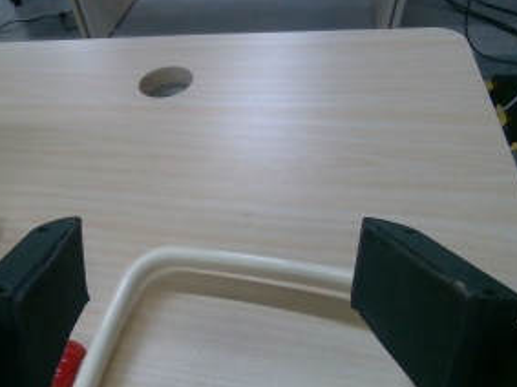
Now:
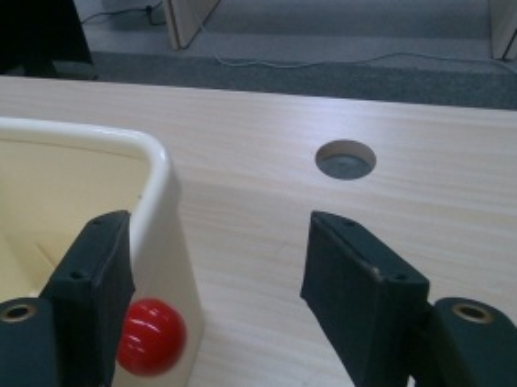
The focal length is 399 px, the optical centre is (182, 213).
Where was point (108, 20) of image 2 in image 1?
[23, 27]
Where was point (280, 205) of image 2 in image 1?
[99, 124]
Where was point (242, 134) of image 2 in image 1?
[76, 72]
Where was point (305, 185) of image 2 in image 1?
[128, 106]
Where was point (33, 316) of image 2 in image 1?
on the gripper
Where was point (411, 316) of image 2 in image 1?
on the gripper
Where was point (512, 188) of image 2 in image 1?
[303, 87]
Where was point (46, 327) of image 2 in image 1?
on the gripper
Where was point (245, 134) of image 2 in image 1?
[80, 72]
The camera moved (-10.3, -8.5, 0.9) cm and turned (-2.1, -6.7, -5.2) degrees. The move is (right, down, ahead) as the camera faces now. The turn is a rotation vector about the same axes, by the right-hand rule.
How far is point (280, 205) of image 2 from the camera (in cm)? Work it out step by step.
Same point in image 1: (99, 124)
Lens distortion: small
Without the rotation = (99, 124) rotated by (2.1, 6.7, 5.2) degrees = (155, 105)
Shift in x = 155 − 280 = -125 px
Pixels from centre = 155 − 182 = -27 px
Depth = (focal length × move right − pixels from centre × move ahead) / shift = (399 × (-10.3) − (-27) × 0.9) / (-125) = (-4109.7 − (-24.3)) / (-125) = -4085.4 / (-125) = 32.7 cm
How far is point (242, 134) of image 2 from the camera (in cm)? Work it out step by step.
Same point in image 1: (76, 72)
Lens distortion: small
Without the rotation = (76, 72) rotated by (2.1, 6.7, 5.2) degrees = (137, 52)
Shift in x = 137 − 242 = -105 px
Pixels from centre = 137 − 182 = -45 px
Depth = (focal length × move right − pixels from centre × move ahead) / shift = (399 × (-10.3) − (-45) × 0.9) / (-105) = (-4109.7 − (-40.5)) / (-105) = -4069.2 / (-105) = 38.8 cm
